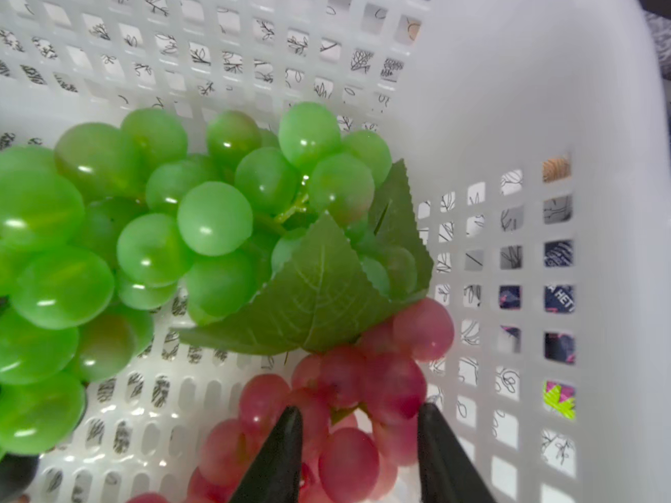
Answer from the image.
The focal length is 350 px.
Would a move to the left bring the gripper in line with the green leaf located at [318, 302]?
yes
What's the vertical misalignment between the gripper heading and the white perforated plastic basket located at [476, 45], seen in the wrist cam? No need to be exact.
up by 9cm
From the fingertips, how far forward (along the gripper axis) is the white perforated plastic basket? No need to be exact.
around 5cm
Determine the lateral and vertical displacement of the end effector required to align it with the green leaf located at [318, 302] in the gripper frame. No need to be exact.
left by 1cm, up by 3cm
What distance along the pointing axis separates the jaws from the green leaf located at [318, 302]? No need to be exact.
around 1cm
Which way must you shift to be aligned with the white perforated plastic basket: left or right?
right
